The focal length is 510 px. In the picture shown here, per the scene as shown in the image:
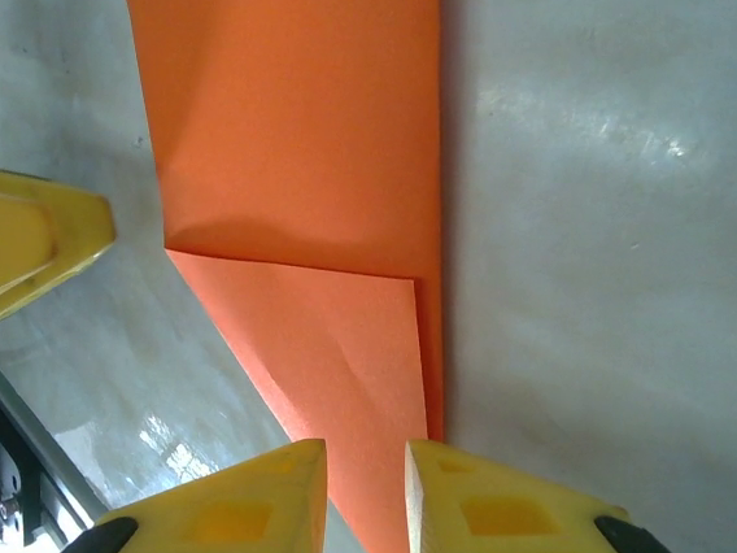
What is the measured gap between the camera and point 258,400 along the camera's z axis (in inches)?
6.07

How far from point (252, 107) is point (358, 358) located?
67 millimetres

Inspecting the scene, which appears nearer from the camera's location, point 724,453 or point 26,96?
point 724,453

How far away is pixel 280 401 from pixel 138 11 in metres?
0.119

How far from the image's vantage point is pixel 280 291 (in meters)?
0.131

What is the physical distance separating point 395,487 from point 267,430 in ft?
0.160

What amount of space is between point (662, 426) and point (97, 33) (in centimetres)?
20.1

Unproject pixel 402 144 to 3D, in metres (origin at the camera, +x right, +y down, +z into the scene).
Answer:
(0.007, -0.027, 0.105)

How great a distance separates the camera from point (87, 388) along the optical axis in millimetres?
232

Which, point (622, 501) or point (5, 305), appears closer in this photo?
point (622, 501)

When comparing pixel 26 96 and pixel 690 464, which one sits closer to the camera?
pixel 690 464

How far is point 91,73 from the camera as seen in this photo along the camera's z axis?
0.181 meters

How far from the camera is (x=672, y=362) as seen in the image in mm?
84

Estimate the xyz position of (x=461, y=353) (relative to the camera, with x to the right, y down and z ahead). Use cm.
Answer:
(2.0, 1.6, 10.8)

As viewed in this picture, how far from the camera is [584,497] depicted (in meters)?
0.069

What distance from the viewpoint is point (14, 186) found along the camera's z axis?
15.5 cm

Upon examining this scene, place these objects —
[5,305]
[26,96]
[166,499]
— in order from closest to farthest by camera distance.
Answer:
[166,499] → [5,305] → [26,96]

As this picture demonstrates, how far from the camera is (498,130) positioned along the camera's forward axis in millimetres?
95

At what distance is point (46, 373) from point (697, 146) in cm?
29.3

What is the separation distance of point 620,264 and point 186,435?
0.519 feet

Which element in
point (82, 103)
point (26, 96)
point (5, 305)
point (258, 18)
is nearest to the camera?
point (258, 18)

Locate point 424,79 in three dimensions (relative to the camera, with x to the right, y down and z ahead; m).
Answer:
(0.011, -0.039, 0.100)

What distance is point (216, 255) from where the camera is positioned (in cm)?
14.4
